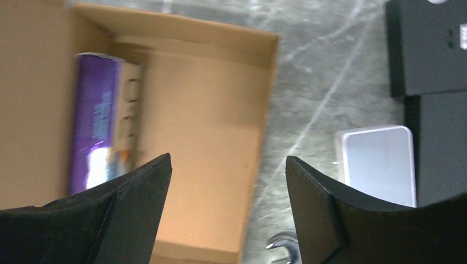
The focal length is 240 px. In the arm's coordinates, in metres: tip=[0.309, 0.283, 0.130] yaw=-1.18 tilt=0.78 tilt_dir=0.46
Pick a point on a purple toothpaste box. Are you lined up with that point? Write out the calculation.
Purple toothpaste box: pixel (109, 76)
Going straight down, the gripper lands at: (240, 137)
Gap right in the image ≈ -0.117 m
Gap up in the image ≈ 0.062 m
Image right, in the arm's axes = (cos(yaw), sin(yaw)) = (cos(-1.18), sin(-1.18)) = (0.381, -0.925)
Image up, in the arm's axes = (-sin(yaw), cos(yaw)) = (0.925, 0.381)
Move = gap right × image right + gap up × image up = -0.117 × (0.381, -0.925) + 0.062 × (0.925, 0.381) = (0.013, 0.132) m
New position = tip + move = (0.309, 0.283) + (0.013, 0.132) = (0.322, 0.415) m
Distance to move = √(0.013² + 0.132²) = 0.133 m
Lined up (within 0.02 m)? 0.133 ≥ 0.02, so no
